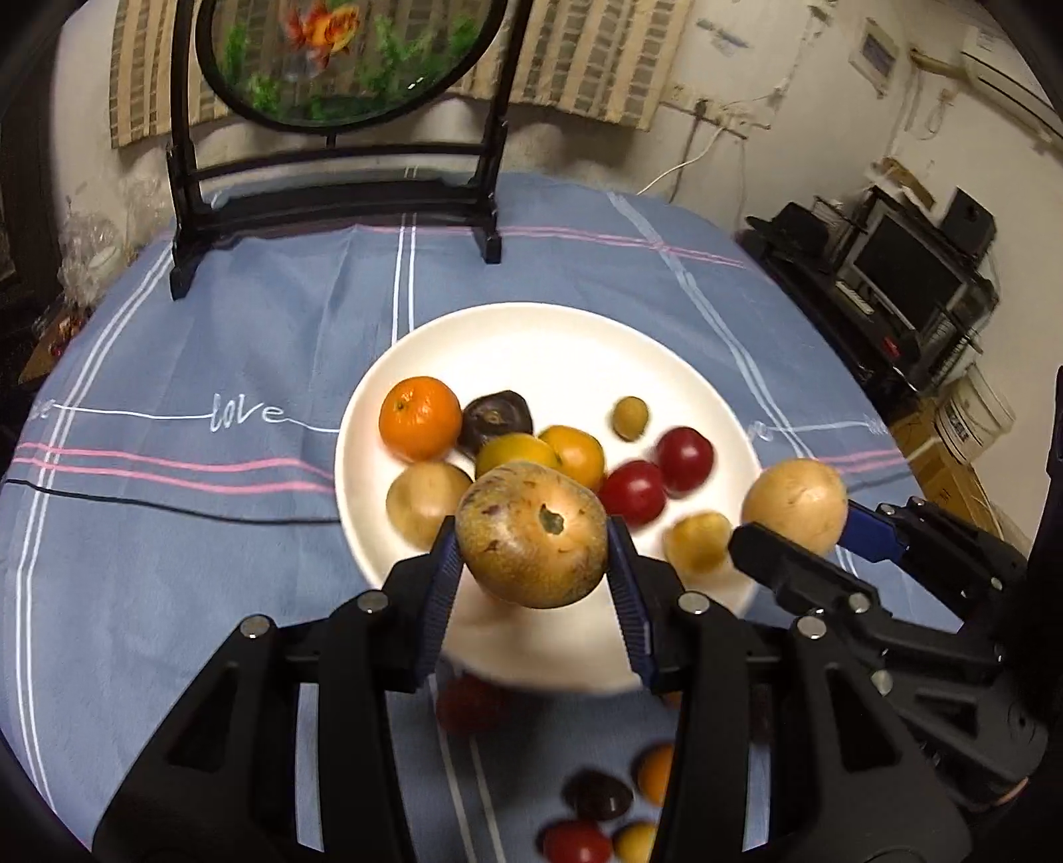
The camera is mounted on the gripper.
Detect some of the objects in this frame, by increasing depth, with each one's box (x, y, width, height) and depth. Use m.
- small green olive: [611, 396, 38, 45]; 0.255 m
- white plate: [335, 303, 426, 390]; 0.294 m

